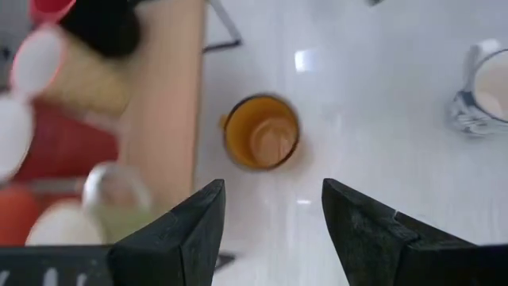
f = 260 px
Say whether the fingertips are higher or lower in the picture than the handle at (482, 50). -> Lower.
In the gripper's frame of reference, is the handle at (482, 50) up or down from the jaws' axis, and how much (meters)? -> 0.059 meters up.
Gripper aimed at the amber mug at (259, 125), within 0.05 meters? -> No.
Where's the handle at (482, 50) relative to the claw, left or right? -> Right.
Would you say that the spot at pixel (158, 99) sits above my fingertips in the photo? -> Yes.
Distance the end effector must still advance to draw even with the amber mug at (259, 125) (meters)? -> 0.327 meters.
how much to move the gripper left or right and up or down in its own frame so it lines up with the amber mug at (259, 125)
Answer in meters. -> 0.005 meters left, 0.063 meters down.
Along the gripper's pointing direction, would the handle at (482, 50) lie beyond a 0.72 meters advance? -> No.
